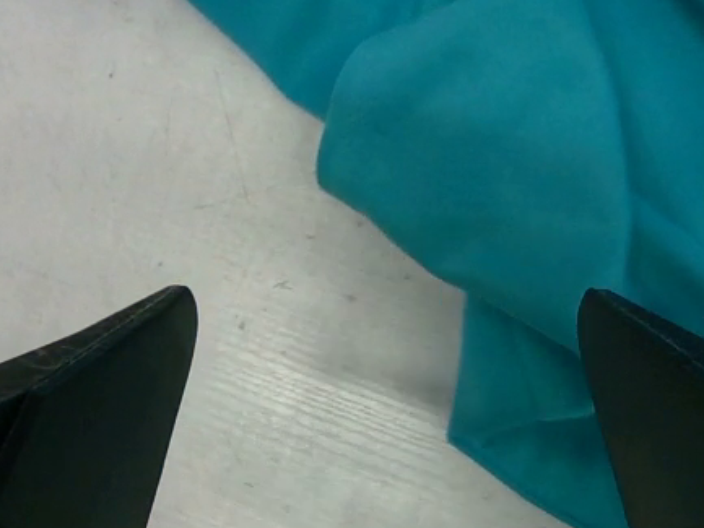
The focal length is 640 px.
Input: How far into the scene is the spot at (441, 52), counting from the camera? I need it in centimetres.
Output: 18.8 cm
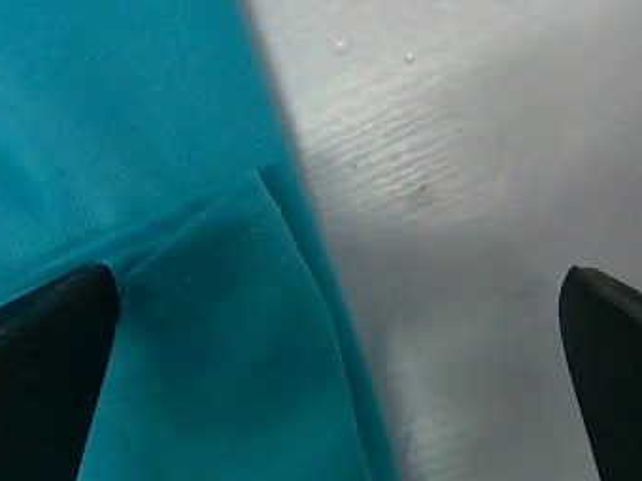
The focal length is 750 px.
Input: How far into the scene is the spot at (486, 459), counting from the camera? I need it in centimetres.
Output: 16.7 cm
